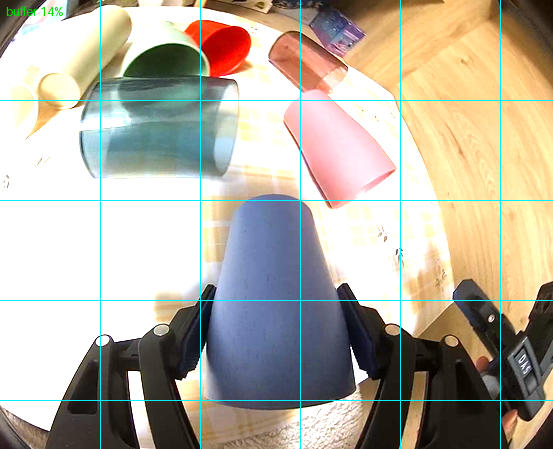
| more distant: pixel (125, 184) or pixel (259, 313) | pixel (125, 184) |
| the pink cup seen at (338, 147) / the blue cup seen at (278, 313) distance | 140 mm |
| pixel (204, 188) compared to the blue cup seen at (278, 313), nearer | the blue cup seen at (278, 313) |
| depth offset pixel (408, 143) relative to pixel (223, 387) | 354 mm |
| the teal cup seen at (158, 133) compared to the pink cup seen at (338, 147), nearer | the teal cup |
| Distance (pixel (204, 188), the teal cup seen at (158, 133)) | 65 mm |
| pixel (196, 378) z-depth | 110 mm |
